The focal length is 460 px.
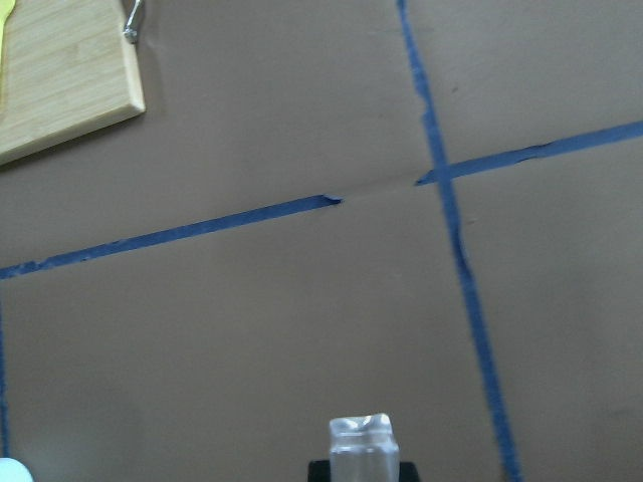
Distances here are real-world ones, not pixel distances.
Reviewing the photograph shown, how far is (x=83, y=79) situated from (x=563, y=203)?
38.6 centimetres

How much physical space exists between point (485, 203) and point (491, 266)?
43 millimetres

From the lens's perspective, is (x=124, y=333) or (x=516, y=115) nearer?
(x=516, y=115)

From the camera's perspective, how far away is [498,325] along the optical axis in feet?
0.999

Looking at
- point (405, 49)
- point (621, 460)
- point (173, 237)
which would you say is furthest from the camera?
point (173, 237)

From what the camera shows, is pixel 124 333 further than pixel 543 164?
Yes

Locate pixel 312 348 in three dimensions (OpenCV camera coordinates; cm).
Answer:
(-0.7, 7.9, 33.3)

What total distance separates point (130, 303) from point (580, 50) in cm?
37.8

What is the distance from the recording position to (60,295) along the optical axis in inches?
15.38

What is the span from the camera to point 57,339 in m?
0.386

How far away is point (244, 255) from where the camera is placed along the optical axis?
354 mm

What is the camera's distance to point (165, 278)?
368 millimetres

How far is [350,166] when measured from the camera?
34.1 cm

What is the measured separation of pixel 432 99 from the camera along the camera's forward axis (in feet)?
1.086

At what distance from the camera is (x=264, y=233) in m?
0.352

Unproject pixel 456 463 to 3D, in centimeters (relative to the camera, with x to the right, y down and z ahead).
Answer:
(8.7, 14.5, 30.1)

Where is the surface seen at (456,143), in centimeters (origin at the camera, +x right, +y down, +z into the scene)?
(9.3, -6.7, 32.4)

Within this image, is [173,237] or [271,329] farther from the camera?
[173,237]

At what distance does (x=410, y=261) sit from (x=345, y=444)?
0.190 m

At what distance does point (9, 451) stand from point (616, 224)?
495 millimetres

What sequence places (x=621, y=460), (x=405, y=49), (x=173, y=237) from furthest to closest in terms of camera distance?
(x=173, y=237) → (x=405, y=49) → (x=621, y=460)

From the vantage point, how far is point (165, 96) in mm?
387

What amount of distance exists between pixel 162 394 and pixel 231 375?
0.197ft
